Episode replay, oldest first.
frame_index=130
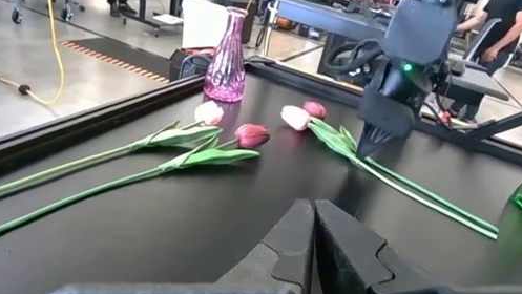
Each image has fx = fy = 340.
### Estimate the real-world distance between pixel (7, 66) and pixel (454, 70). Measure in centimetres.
292.0cm.

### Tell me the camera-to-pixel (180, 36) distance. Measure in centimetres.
430.3cm.

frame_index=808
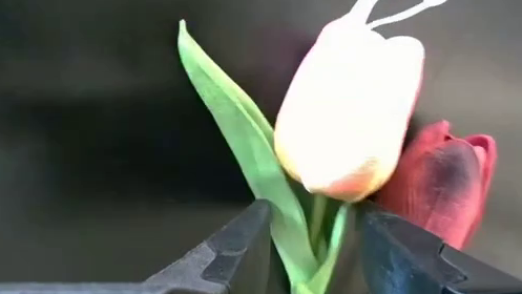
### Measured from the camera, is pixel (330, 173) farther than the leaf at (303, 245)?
No.

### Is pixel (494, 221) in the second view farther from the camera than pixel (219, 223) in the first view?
No.

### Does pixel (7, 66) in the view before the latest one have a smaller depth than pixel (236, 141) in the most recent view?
No.

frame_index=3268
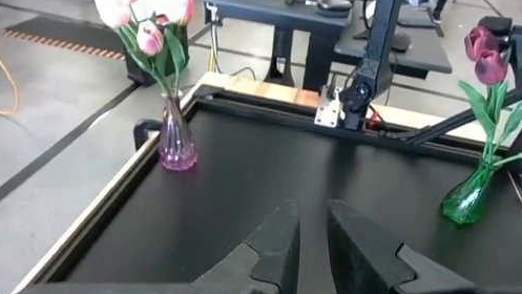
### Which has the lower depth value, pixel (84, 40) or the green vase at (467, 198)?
The green vase at (467, 198).

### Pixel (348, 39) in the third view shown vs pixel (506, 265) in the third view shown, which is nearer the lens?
Pixel (506, 265) in the third view shown.

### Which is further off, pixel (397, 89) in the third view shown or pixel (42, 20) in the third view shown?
Pixel (42, 20) in the third view shown.

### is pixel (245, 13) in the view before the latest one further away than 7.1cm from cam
Yes.

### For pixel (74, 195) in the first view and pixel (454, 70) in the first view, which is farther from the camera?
Pixel (454, 70) in the first view.

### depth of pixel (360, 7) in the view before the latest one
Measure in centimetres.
10.4cm.

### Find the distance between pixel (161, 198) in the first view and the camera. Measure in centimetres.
33.1cm.

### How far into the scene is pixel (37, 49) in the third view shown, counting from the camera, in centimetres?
287.7cm.

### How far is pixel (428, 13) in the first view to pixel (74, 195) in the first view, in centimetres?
35.9cm.

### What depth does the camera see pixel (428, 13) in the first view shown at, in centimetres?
30.2cm.

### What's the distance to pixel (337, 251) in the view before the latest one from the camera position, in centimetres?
10.4cm.

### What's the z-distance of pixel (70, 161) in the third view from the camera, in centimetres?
186.8cm.

